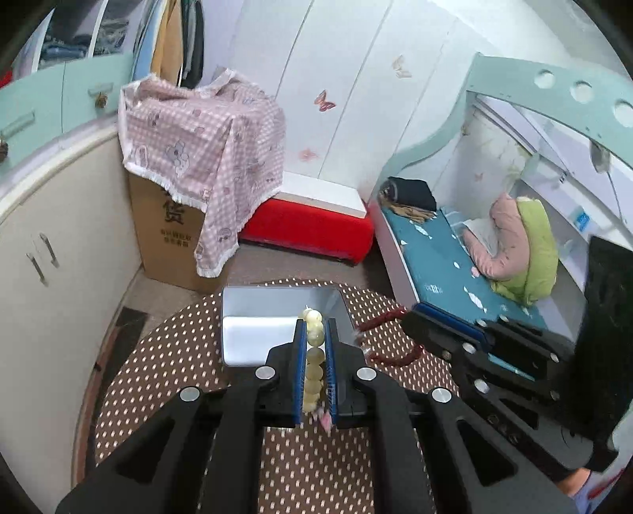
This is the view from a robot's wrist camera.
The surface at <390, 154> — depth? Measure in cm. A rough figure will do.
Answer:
141 cm
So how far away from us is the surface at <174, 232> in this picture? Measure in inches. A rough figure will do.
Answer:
35 in
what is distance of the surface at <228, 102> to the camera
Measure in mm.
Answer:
811 mm
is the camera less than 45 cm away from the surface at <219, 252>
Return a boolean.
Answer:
False
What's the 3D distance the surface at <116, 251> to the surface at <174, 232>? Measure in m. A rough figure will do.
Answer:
0.28 m
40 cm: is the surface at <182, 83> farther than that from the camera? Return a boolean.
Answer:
True
